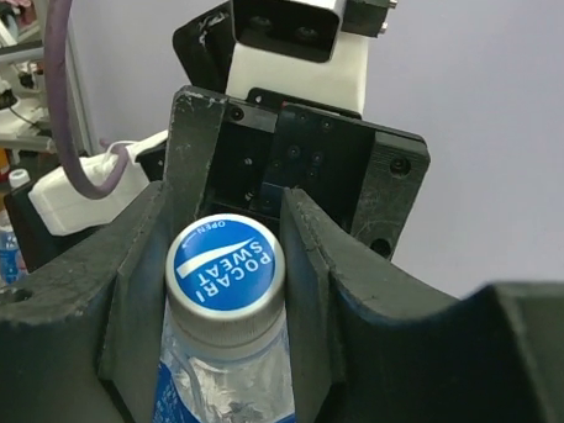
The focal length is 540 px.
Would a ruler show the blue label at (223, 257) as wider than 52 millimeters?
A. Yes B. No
B. No

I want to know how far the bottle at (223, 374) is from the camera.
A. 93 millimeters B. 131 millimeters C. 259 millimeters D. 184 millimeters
B. 131 millimeters

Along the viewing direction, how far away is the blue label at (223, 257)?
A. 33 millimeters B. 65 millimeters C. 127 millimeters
C. 127 millimeters

